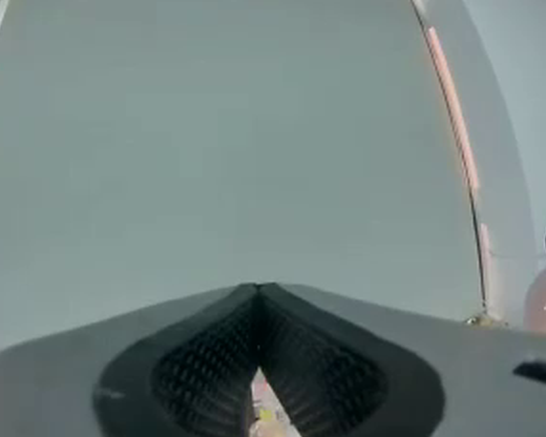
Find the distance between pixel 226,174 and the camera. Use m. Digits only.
0.82

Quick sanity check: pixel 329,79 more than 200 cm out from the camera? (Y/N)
N

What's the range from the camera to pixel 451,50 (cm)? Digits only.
95

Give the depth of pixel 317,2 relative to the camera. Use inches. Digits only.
36

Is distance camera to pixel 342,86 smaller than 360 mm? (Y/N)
N

